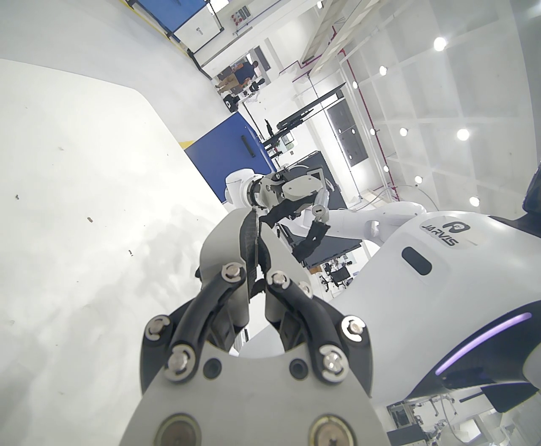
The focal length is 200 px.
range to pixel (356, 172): 22.4 feet
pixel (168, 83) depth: 9.1 feet
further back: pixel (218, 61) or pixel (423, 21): Pixel (218, 61)
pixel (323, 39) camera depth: 19.2 feet
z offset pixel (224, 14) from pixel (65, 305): 13.1 feet
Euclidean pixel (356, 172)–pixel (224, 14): 18.6 feet
